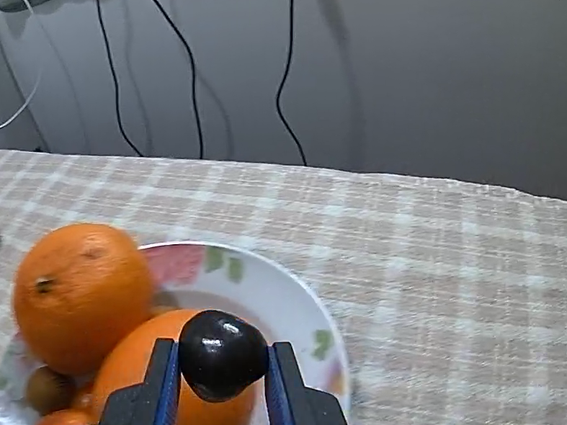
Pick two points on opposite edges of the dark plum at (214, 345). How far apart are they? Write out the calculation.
Physical size ≈ 2.4 cm
Opposite edges: (193, 317), (246, 388)
Size in the image = sqrt((246 - 193)^2 + (388 - 317)^2) = 89 px
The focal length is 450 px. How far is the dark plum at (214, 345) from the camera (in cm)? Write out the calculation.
Distance from the camera = focal length * physical size / size in the image = 450 * 2.4 / 89 = 12.1 cm
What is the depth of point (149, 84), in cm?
54.8
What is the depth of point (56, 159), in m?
0.41
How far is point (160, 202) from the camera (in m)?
0.34
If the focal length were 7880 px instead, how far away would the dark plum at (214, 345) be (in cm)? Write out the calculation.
Distance from the camera = focal length * physical size / size in the image = 7880 * 2.4 / 89 = 212.5 cm
